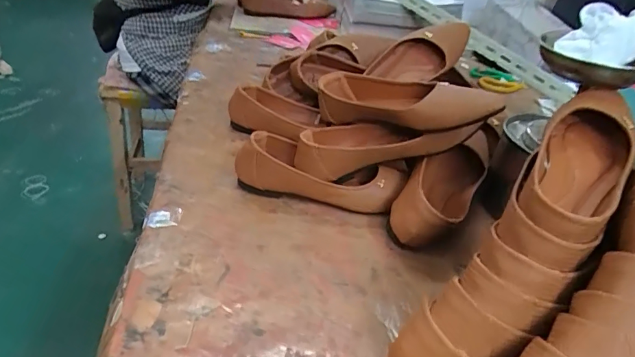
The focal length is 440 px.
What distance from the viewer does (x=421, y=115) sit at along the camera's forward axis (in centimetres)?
51.1

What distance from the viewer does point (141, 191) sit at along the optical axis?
5.305 feet

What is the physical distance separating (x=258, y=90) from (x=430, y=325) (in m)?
0.496

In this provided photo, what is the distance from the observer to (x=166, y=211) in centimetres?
52.3

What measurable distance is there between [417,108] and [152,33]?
83.4 centimetres

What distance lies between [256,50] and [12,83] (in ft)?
6.413

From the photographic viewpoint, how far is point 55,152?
2.002m

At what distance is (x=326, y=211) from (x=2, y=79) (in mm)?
2502

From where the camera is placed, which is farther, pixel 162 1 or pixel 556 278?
pixel 162 1

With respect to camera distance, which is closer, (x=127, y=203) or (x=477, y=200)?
(x=477, y=200)

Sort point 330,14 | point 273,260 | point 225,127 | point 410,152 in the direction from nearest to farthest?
point 273,260
point 410,152
point 225,127
point 330,14

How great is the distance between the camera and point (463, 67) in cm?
99.4

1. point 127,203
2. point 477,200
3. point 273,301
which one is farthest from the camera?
point 127,203

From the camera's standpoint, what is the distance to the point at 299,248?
1.649ft

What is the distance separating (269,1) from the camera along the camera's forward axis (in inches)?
47.71

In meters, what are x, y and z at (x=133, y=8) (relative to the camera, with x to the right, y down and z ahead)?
(-0.461, -0.425, 1.097)

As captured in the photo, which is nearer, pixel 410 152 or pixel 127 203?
pixel 410 152

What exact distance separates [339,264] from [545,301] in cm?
21.4

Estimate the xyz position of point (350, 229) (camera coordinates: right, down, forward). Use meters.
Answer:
(0.041, 0.062, 0.534)

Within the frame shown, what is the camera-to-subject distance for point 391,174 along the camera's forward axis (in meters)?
0.567

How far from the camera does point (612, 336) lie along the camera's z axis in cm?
27.2

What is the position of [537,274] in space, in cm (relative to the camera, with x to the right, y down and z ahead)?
(16.0, 7.0, 31.9)

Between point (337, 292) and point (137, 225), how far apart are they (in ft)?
4.061
